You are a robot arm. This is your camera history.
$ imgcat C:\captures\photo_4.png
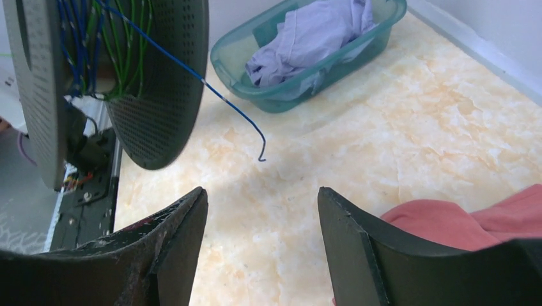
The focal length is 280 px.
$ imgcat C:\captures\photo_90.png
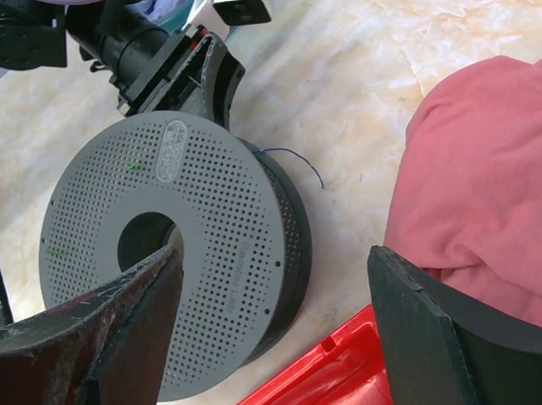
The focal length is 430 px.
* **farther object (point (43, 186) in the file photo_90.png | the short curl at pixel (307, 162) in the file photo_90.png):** Point (43, 186) in the file photo_90.png.
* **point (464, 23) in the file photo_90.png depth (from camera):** 38.3 cm.
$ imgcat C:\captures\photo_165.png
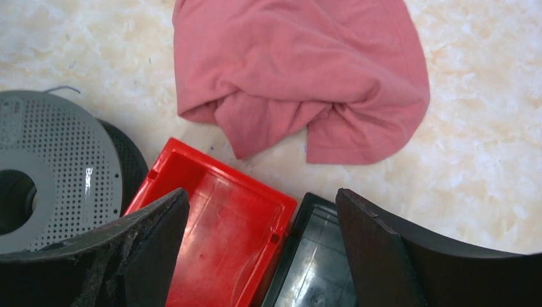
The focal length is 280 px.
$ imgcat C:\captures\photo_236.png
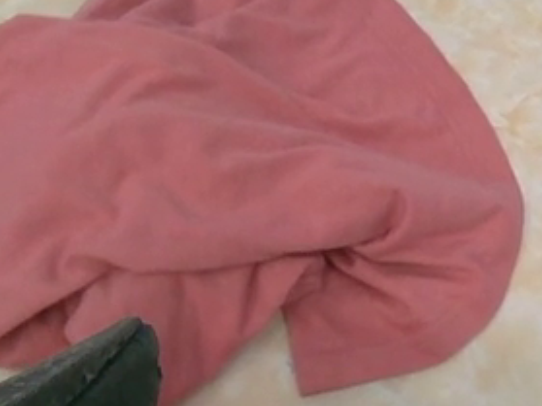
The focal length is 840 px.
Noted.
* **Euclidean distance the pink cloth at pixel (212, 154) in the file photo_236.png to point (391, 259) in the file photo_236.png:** 10.1 cm.
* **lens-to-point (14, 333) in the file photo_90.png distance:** 7.8 cm.
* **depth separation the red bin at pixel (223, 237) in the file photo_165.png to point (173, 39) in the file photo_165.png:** 4.6 cm.
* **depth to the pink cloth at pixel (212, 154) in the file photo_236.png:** 41.8 cm.
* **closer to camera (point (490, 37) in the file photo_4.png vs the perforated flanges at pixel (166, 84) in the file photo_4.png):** The perforated flanges at pixel (166, 84) in the file photo_4.png.
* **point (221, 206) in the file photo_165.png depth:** 29.5 cm.
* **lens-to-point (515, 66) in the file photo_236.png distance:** 52.0 cm.
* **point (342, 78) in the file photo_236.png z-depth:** 50.5 cm.
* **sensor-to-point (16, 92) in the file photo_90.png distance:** 66.1 cm.
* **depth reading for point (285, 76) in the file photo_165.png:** 27.1 cm.
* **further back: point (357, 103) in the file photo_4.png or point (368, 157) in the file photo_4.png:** Point (357, 103) in the file photo_4.png.
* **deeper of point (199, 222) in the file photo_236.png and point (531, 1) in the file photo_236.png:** Point (531, 1) in the file photo_236.png.
